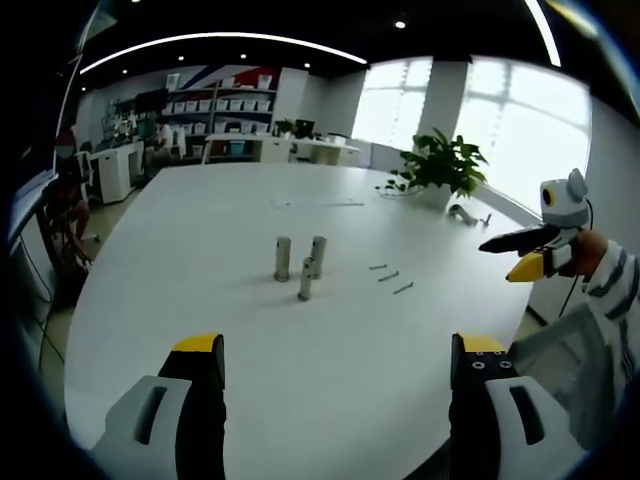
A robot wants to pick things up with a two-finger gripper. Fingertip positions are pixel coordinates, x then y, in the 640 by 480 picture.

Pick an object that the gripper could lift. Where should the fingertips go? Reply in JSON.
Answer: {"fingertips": [[270, 259], [294, 256]]}

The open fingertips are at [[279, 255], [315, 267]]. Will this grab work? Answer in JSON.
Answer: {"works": false, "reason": "misses"}

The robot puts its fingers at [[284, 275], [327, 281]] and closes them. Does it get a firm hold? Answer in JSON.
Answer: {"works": true}

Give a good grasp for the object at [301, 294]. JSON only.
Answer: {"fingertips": [[287, 272], [327, 286]]}

